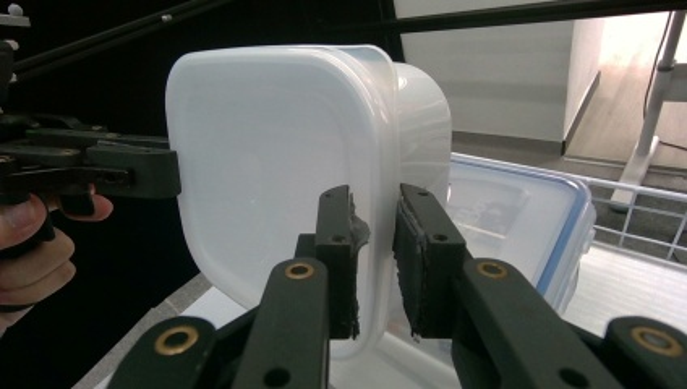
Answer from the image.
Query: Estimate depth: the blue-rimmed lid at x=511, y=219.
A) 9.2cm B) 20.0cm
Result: B
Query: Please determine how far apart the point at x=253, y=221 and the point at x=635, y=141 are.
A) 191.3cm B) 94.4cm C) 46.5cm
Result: A
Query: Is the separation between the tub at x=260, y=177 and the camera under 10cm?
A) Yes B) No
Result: B
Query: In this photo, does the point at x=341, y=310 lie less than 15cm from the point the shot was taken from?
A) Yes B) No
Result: A
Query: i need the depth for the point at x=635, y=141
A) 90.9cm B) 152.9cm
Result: B
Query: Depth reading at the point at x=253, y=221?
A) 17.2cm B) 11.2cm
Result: A
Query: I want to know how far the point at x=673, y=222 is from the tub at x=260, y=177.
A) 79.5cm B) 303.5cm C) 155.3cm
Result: C
